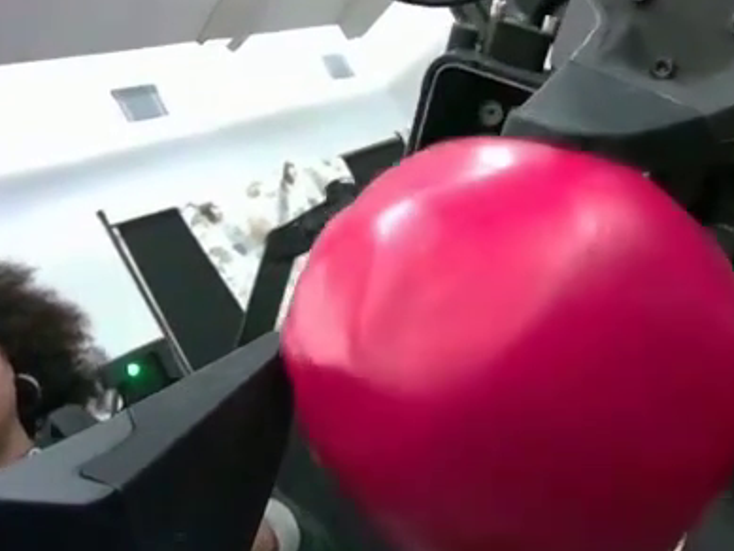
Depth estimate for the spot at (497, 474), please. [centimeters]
~7.9 cm
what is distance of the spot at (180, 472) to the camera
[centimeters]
~7.4 cm
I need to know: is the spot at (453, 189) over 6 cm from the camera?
yes
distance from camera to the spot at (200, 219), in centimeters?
~340.6 cm
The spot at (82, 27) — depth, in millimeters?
~3364 mm
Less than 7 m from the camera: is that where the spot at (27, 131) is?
yes
